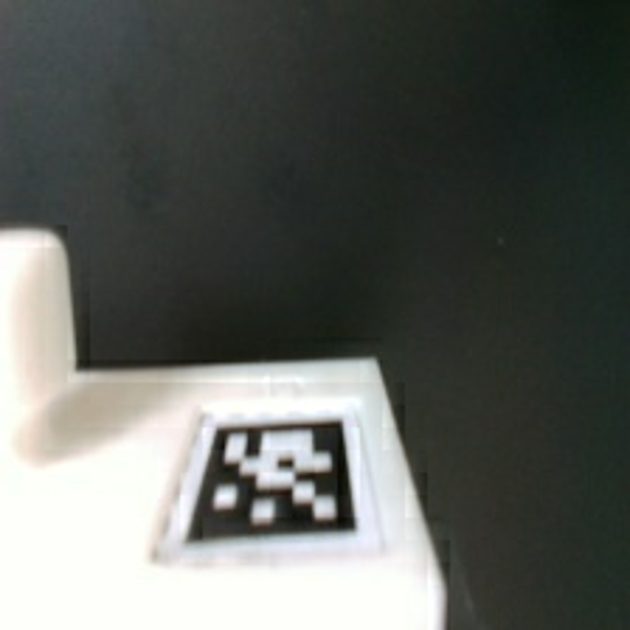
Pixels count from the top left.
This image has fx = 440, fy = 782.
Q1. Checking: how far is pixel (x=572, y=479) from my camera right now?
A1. about 120 millimetres

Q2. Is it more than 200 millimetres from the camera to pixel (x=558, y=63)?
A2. no

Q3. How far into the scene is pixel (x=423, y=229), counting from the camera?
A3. about 105 millimetres

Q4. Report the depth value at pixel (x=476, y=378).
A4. about 113 millimetres

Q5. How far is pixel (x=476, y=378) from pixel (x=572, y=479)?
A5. about 33 millimetres

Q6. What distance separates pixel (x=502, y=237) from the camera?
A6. about 107 millimetres

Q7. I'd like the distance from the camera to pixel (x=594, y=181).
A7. about 108 millimetres

